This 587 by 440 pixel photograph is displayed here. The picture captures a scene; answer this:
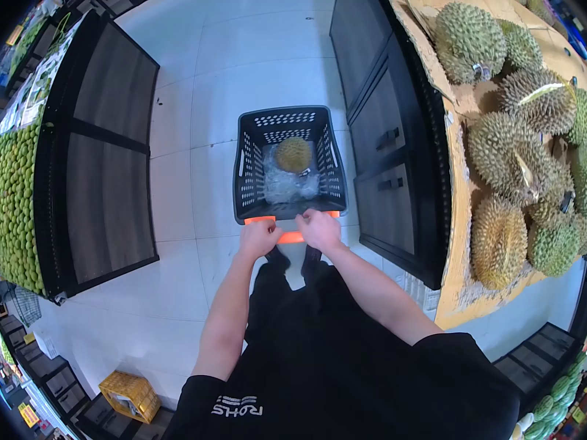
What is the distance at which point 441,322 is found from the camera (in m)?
0.418

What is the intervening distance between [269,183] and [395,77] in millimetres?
832

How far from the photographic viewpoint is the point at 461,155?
379 mm

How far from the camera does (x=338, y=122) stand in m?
1.257

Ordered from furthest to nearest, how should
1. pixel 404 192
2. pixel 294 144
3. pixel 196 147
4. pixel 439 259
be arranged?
pixel 196 147
pixel 294 144
pixel 404 192
pixel 439 259

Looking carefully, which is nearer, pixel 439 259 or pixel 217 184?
pixel 439 259

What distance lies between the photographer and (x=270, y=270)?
1.173 meters

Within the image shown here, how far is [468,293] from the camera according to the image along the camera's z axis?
39.4 cm

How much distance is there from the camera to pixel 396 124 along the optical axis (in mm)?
656

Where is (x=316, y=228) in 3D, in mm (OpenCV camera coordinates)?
(49, 19, 488)

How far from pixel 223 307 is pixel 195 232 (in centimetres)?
110.1

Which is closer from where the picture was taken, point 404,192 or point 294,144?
point 404,192

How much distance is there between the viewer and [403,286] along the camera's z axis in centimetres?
129.8

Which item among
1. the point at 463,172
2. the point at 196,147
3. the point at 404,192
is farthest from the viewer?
the point at 196,147

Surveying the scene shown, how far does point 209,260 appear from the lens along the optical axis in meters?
1.337

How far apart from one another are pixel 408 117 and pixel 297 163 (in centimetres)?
62.6

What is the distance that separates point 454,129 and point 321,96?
41.13 inches

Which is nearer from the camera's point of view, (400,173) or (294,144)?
(400,173)

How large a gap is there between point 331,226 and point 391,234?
0.453m

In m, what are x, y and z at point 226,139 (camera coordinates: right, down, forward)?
(-0.420, -0.499, 1.299)

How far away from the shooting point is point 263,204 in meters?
1.155

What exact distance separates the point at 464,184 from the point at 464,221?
81 mm

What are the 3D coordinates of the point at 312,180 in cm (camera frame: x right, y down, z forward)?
(9.9, -20.6, 117.6)
